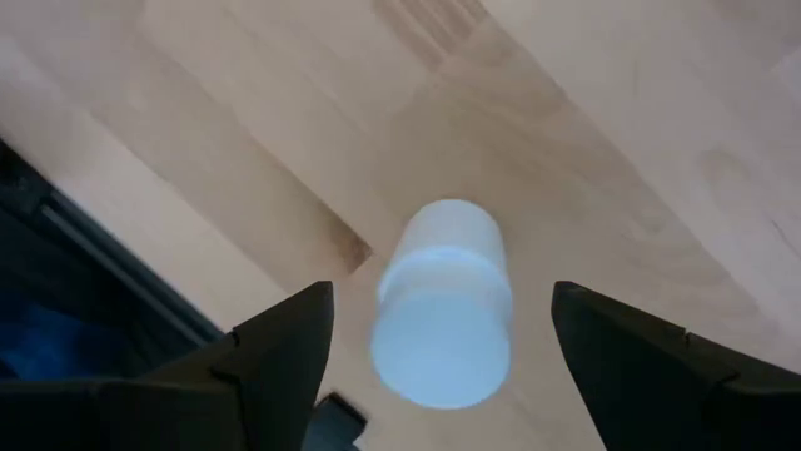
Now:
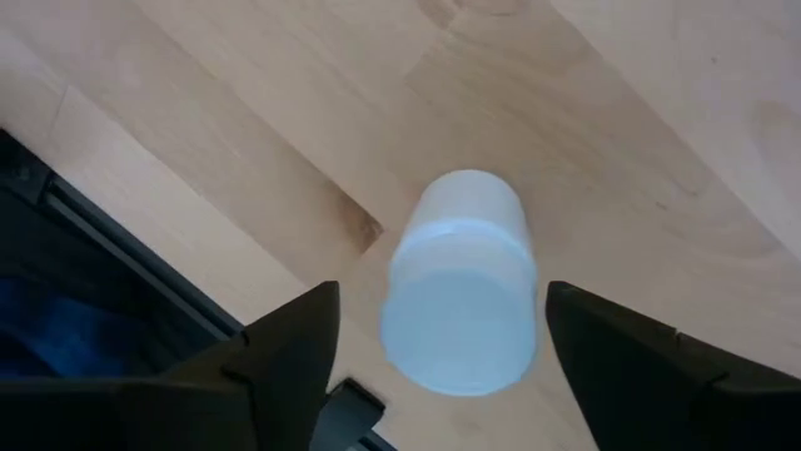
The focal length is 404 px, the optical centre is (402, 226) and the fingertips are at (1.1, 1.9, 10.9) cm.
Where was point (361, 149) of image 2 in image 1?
[353, 176]
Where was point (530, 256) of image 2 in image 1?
[506, 281]
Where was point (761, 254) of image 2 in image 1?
[712, 284]
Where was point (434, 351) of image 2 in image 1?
[419, 365]
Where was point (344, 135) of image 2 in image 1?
[338, 162]
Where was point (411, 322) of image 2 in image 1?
[399, 339]
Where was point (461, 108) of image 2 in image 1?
[448, 143]
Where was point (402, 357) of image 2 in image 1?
[389, 370]
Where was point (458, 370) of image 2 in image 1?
[440, 382]
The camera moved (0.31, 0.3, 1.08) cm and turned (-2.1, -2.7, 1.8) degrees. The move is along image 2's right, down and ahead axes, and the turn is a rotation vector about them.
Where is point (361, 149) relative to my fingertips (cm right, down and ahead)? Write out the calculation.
Same point in image 1: (353, 176)
Lens distortion: small
Without the rotation = (353, 176) rotated by (2.1, 2.7, -1.8) degrees = (370, 162)
Disparity in y = 162 - 149 = 13 px
Pixels from centre = 162 - 226 = -64 px
Depth = (focal length * move down - pixels from centre * move ahead) / disparity = (404 * 0.3 - (-64) * 1.08) / 13 = (121.2 - (-69.12)) / 13 = 190.32 / 13 = 14.6 cm
Right of the camera = (x - centre x) * depth / focal length = (361 - 402) * 14.6 / 404 = -1.5 cm
Down from the camera = (y - centre y) * depth / focal length = (149 - 226) * 14.6 / 404 = -2.8 cm
From the fingertips = (right, down, depth) - fingertips = (-1.5, -2.8, 14.6) - (1.1, 1.9, 10.9) = (-2.6, -4.7, 3.7) cm
Is that point where the fingertips would close? no
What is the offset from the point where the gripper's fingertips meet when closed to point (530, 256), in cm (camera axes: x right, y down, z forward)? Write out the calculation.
Same point in image 1: (506, 281)
Lens distortion: small
Without the rotation = (506, 281) rotated by (2.1, 2.7, -1.8) degrees = (528, 263)
Disparity in y = 263 - 256 = 7 px, too small to triangulate
Depth by eye: about 10.4 cm
Right of the camera = (x - centre x) * depth / focal length = (530 - 402) * 10.4 / 404 = 3.3 cm
Down from the camera = (y - centre y) * depth / focal length = (256 - 226) * 10.4 / 404 = 0.8 cm
From the fingertips = (right, down, depth) - fingertips = (3.3, 0.8, 10.4) - (1.1, 1.9, 10.9) = (2.2, -1.1, -0.5) cm
Is that point where the fingertips would close? maybe
